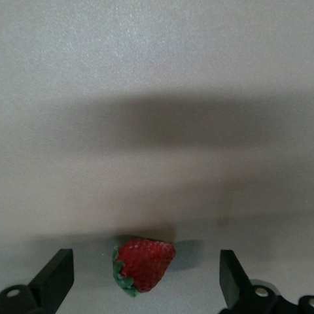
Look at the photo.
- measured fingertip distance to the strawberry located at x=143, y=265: 24 mm
